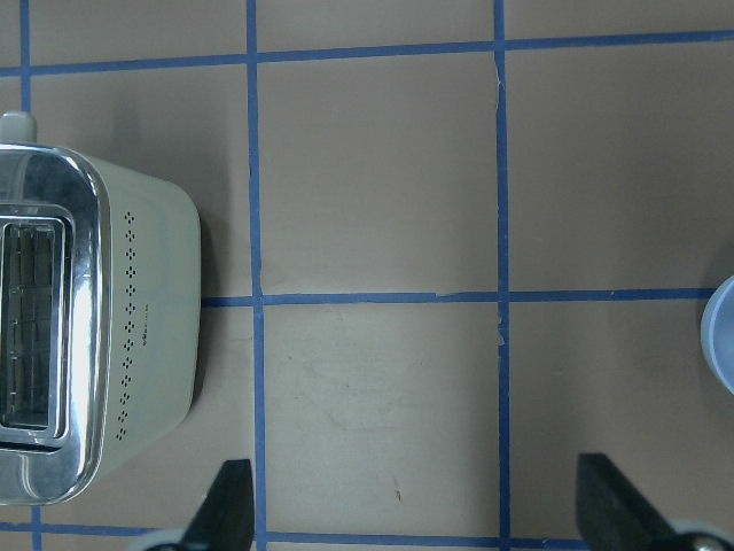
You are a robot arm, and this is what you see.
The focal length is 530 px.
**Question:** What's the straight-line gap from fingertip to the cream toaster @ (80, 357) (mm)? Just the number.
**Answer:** 290

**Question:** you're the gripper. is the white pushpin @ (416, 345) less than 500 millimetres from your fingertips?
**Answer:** can't see any white pushpin

